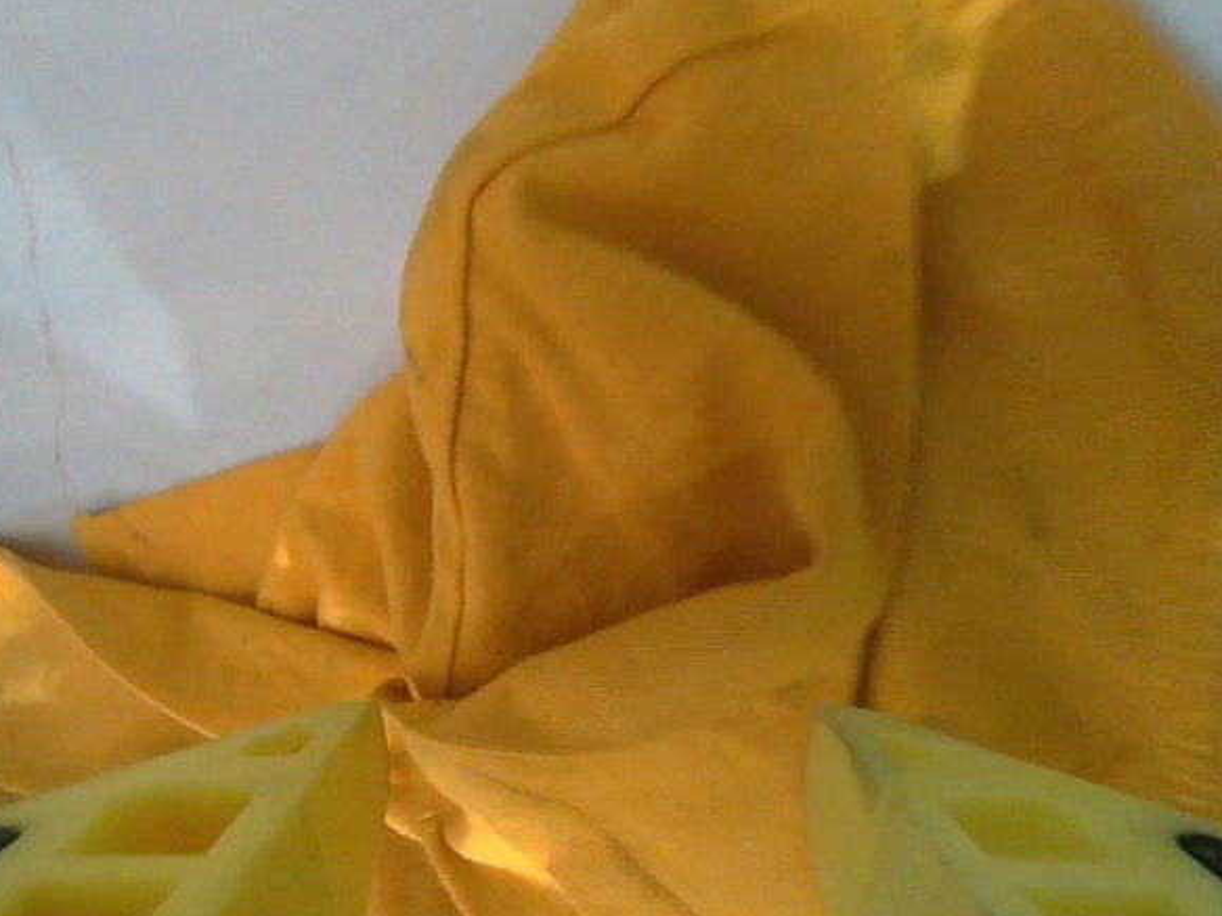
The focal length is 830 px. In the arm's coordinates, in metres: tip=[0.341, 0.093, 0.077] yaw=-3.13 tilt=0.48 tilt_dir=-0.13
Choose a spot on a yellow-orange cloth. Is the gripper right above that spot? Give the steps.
Yellow-orange cloth: at (828, 376)
Going straight down, the gripper lands at: (747, 531)
Offset right in the image ≈ 0.012 m
Offset up in the image ≈ 0.031 m
Image right, in the arm's axes = (cos(yaw), sin(yaw)) = (cos(-3.13), sin(-3.13)) = (-1.000, -0.012)
Image up, in the arm's axes = (-sin(yaw), cos(yaw)) = (0.012, -1.000)
Move = offset right * image right + offset up * image up = 0.012 * (-1.000, -0.012) + 0.031 * (0.012, -1.000) = (-0.012, -0.031) m
New position = tip + move = (0.341, 0.093) + (-0.012, -0.031) = (0.329, 0.062) m
Length of the move = sqrt((-0.012)^2 + (-0.031)^2) = 0.033 m
Lined up (within 0.02 m)? 0.033 >= 0.02, so no
